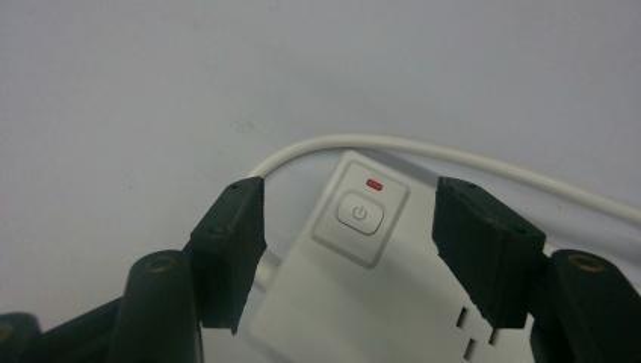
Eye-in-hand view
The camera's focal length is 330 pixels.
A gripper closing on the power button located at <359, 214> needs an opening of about 1.8 centimetres.
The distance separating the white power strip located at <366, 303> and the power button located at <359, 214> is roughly 3.4 centimetres.
